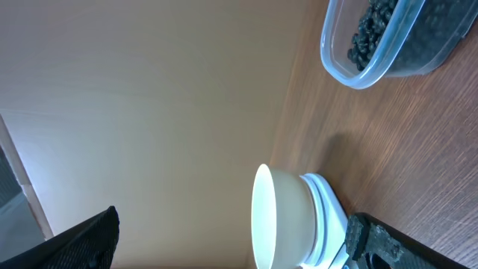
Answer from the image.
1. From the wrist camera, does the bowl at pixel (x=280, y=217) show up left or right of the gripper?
right
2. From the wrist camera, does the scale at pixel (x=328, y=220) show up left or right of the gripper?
right
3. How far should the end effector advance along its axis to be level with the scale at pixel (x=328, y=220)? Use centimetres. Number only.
18.1
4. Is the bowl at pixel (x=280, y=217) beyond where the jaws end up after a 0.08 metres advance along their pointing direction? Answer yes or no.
yes
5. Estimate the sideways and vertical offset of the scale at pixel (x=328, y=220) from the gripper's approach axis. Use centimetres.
right by 12.5, then down by 17.3
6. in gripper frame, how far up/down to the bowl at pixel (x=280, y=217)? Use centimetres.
down by 15.1
